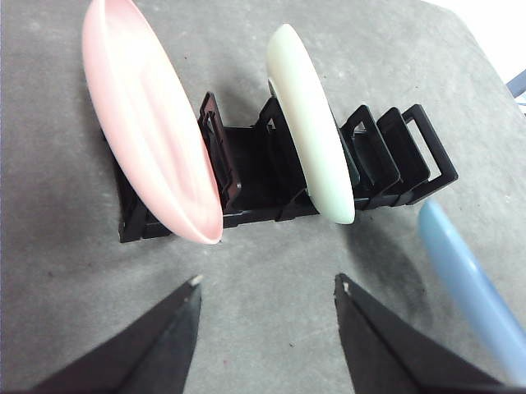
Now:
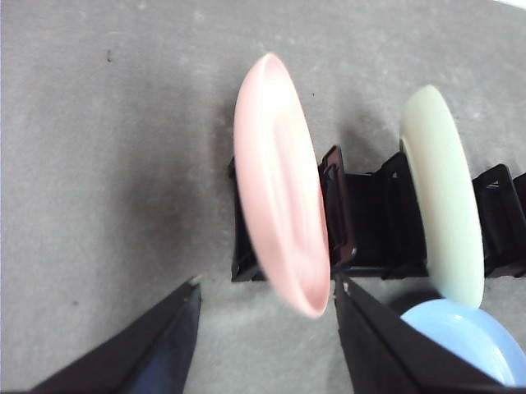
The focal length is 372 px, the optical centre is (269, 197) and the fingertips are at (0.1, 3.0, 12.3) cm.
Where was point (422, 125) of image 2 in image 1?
[282, 60]
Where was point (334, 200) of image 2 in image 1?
[217, 150]
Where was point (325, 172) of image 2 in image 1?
[204, 124]
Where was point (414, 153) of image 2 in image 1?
[280, 89]
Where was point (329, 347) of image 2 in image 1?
[233, 289]
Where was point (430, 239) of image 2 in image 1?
[305, 169]
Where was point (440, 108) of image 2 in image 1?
[296, 42]
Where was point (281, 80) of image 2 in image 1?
[139, 26]
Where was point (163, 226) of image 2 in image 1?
[31, 194]
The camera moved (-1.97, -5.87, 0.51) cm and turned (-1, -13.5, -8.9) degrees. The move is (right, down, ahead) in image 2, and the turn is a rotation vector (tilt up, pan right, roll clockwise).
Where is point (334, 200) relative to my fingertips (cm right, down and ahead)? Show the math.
In image 1: (217, 150)
Lens distortion: small
Without the rotation = (217, 150) rotated by (1, 13.5, 8.9) degrees = (313, 143)
Shift in y = 143 - 200 = -57 px
Pixels from centre = 143 - 197 = -54 px
Depth = (focal length · move down - pixels from centre · move ahead) / shift = (372 · (-5.87) - (-54) · 0.51) / (-57) = (-2183.64 - (-27.54)) / (-57) = -2156.1 / (-57) = 37.8 cm
Right of the camera = (x - centre x) · depth / focal length = (334 - 269) · 37.8 / 372 = 6.6 cm
Down from the camera = (y - centre y) · depth / focal length = (200 - 197) · 37.8 / 372 = 0.3 cm
Offset = (right, down, depth) - fingertips = (6.6, 0.3, 37.8) - (0.1, 3.0, 12.3) = (6.5, -2.7, 25.5) cm
Would the fingertips close on that exact spot? no
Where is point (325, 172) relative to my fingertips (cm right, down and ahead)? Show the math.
In image 1: (204, 124)
Lens distortion: small
Without the rotation = (204, 124) rotated by (1, 13.5, 8.9) degrees = (304, 116)
Shift in y = 116 - 172 = -56 px
Pixels from centre = 116 - 197 = -81 px
Depth = (focal length · move down - pixels from centre · move ahead) / shift = (372 · (-5.87) - (-81) · 0.51) / (-56) = (-2183.64 - (-41.31)) / (-56) = -2142.33 / (-56) = 38.3 cm
Right of the camera = (x - centre x) · depth / focal length = (325 - 269) · 38.3 / 372 = 5.8 cm
Down from the camera = (y - centre y) · depth / focal length = (172 - 197) · 38.3 / 372 = -2.6 cm
Offset = (right, down, depth) - fingertips = (5.8, -2.6, 38.3) - (0.1, 3.0, 12.3) = (5.7, -5.6, 26.0) cm
Would the fingertips close on that exact spot? no
